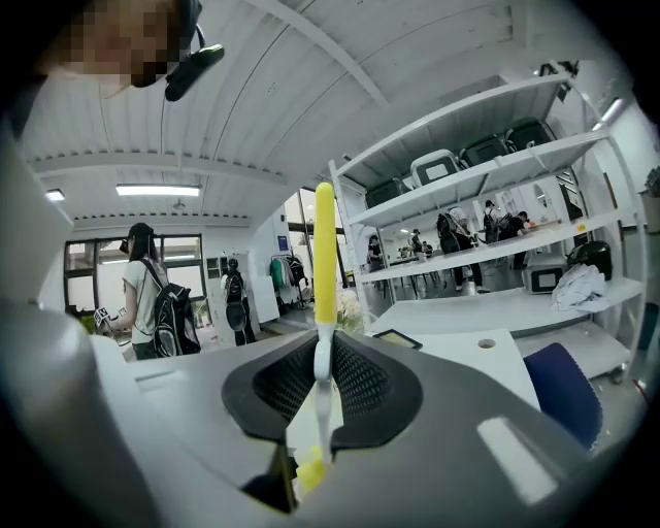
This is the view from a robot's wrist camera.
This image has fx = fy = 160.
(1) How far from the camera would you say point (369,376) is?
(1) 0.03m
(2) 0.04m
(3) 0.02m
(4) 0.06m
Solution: 4
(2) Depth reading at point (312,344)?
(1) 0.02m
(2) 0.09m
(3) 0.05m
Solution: 2
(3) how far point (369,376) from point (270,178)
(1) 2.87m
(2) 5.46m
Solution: 1
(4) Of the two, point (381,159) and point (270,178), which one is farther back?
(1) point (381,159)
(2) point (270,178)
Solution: 2
